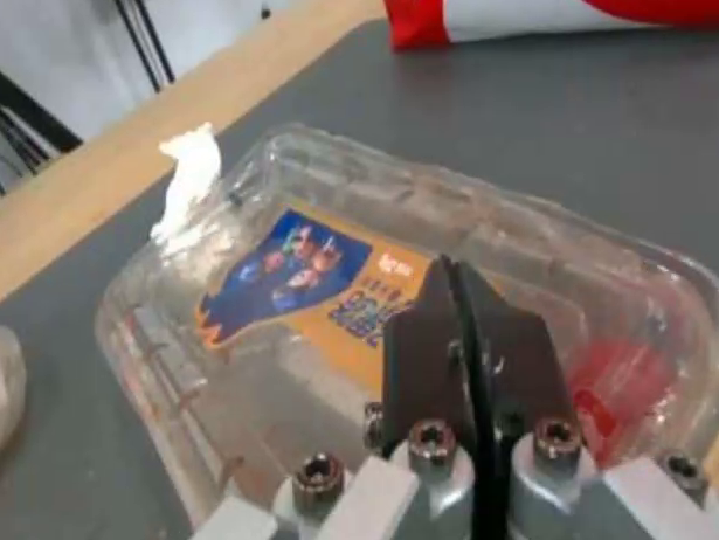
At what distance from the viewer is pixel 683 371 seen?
0.153 meters

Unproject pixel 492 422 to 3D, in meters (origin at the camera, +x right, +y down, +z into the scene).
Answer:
(0.024, 0.020, 0.100)

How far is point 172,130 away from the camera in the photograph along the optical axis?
52.5 cm

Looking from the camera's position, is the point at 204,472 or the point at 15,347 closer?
the point at 204,472

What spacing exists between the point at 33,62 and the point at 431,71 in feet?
9.701

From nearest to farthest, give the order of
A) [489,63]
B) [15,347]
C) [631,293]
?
[631,293]
[15,347]
[489,63]

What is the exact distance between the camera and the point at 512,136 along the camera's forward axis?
266mm

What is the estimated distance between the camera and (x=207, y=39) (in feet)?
10.661

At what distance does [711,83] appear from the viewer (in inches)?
9.07

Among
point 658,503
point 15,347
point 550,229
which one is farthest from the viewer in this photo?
point 15,347

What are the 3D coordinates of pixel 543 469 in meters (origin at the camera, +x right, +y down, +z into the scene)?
(0.030, 0.024, 0.089)

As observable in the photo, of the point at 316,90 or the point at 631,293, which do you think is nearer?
the point at 631,293

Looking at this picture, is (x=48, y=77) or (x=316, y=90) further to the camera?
(x=48, y=77)

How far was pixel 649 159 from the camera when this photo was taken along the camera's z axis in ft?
0.698

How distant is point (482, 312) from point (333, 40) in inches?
16.63

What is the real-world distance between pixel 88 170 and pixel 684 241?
1.725ft

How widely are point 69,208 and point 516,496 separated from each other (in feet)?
1.575

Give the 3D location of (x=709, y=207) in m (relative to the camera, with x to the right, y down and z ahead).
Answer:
(0.116, -0.016, 0.182)

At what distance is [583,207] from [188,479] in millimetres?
158

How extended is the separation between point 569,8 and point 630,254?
5.57 inches

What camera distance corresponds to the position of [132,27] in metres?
2.586

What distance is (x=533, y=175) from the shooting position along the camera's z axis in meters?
0.236

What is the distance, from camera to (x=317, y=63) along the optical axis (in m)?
0.477
